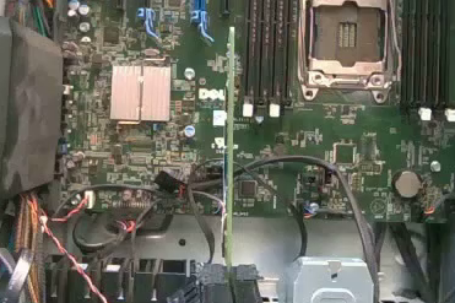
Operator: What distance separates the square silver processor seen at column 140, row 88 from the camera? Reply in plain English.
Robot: The distance between the lens and the square silver processor seen at column 140, row 88 is 0.369 meters.
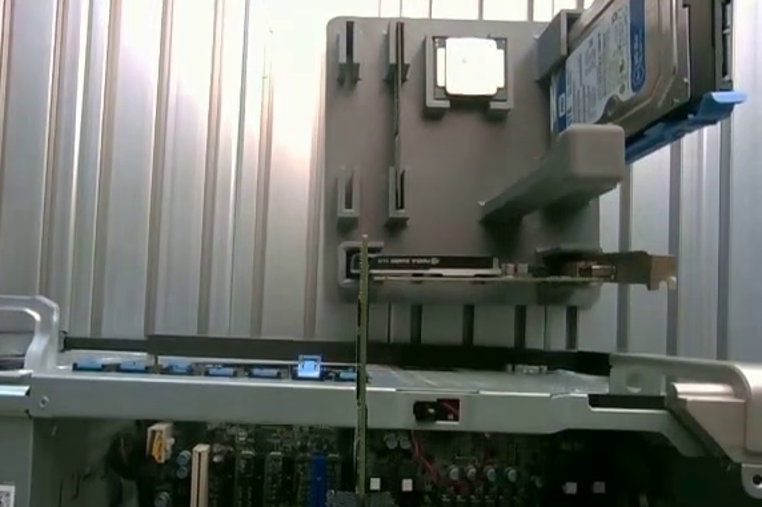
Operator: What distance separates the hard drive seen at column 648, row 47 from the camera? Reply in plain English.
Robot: The distance between the lens and the hard drive seen at column 648, row 47 is 0.275 meters.
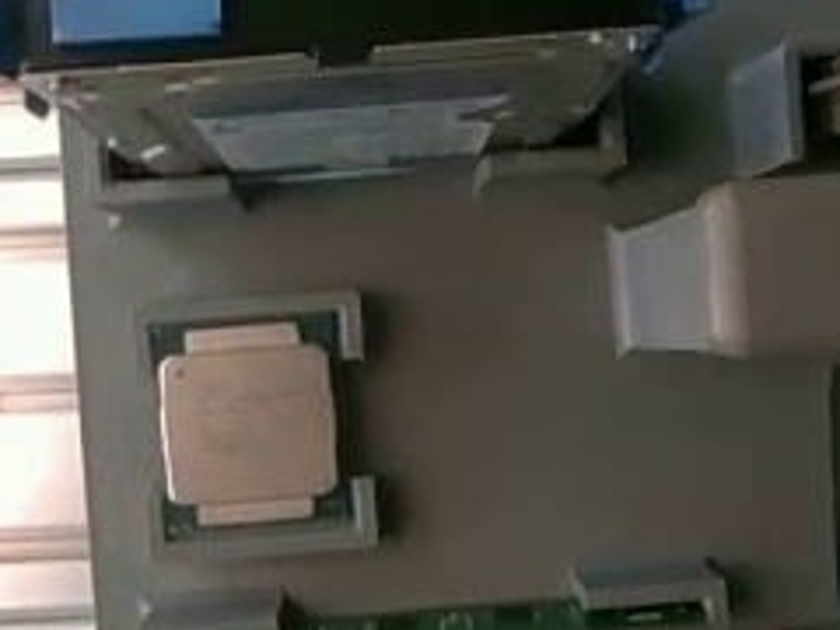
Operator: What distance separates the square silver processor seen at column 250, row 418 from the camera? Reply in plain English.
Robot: The distance between the lens and the square silver processor seen at column 250, row 418 is 0.345 meters.
